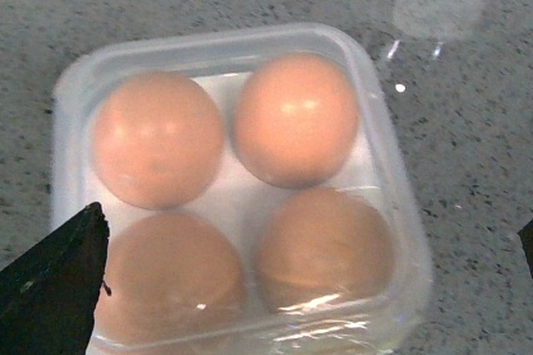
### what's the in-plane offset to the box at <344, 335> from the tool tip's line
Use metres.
right by 0.011 / down by 0.050

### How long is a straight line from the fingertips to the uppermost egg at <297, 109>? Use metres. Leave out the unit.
0.056

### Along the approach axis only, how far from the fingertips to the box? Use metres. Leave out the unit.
0.012

